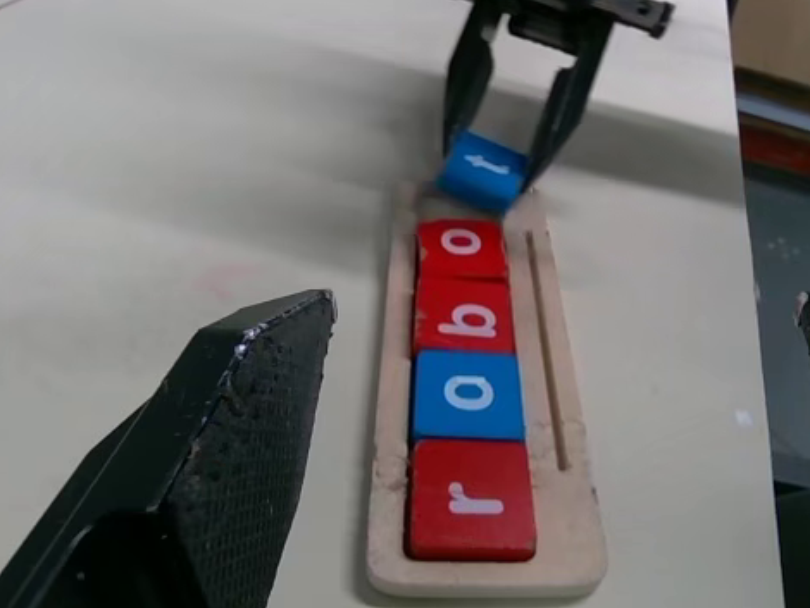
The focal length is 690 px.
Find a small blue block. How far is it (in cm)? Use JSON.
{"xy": [464, 391], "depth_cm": 20.5}
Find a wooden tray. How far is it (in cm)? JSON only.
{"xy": [567, 564], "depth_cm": 17.8}
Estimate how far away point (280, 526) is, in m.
0.079
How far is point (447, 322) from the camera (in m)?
0.227
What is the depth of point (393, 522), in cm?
17.6
